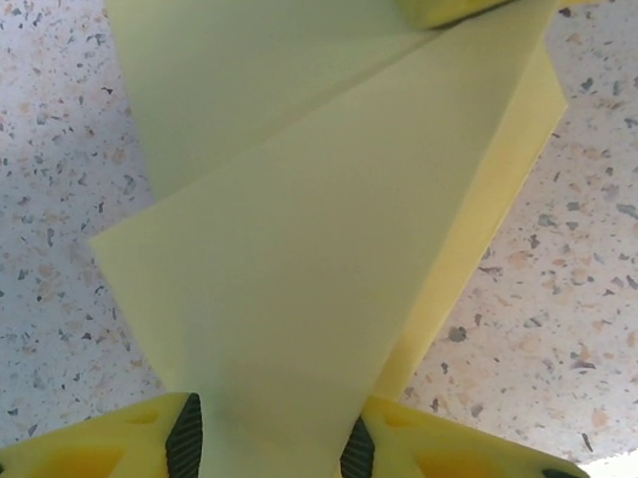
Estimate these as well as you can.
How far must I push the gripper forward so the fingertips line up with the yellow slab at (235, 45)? 2.4 in.
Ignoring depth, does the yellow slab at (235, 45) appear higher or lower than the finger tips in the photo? Higher.
